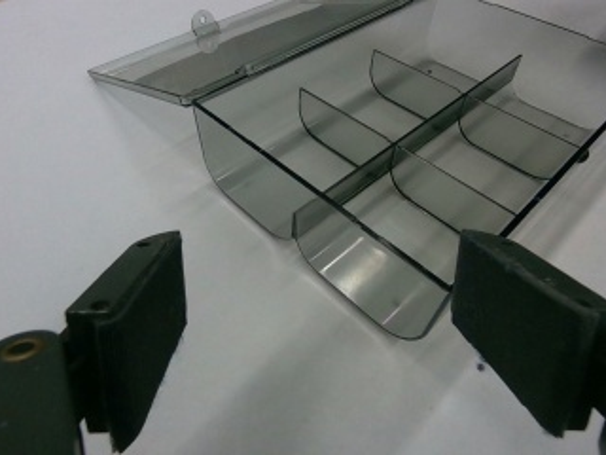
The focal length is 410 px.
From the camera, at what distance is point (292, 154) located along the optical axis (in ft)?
0.701

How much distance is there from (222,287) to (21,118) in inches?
6.56

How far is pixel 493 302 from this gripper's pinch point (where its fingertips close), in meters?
0.046

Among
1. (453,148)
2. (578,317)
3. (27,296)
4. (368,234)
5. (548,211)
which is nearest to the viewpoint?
(578,317)

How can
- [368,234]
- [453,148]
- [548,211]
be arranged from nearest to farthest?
[368,234] < [548,211] < [453,148]

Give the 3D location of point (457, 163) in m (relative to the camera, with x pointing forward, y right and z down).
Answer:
(0.212, 0.079, -0.032)

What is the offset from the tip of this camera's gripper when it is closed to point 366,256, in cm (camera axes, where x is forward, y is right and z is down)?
(2.2, 1.5, 0.2)

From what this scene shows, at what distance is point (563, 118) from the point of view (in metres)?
0.243

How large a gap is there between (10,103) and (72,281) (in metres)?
0.145

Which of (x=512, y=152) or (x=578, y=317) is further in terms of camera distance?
(x=512, y=152)

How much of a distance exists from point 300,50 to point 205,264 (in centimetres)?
10.8

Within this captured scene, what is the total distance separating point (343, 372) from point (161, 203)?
4.38 inches

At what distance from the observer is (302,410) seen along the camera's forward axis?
135mm

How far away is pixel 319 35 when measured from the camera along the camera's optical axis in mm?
203

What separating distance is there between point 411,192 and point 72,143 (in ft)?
0.582

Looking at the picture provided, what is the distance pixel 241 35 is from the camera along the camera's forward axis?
11.52 inches

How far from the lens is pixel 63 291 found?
15.9 cm

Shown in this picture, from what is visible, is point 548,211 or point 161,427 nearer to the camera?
point 161,427

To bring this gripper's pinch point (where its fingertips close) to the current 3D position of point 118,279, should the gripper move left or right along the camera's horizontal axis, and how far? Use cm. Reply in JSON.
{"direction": "left", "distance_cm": 3.8}

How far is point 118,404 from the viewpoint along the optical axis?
0.204 ft

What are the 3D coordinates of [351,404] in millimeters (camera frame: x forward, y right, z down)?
(137, 16, 59)

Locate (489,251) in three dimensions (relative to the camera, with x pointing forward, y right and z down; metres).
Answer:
(0.082, 0.037, 0.005)

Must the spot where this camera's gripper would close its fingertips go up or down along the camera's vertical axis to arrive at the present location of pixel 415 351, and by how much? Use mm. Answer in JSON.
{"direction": "down", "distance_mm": 37}

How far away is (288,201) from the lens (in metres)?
0.152

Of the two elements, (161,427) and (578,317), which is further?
(161,427)

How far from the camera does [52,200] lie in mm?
189
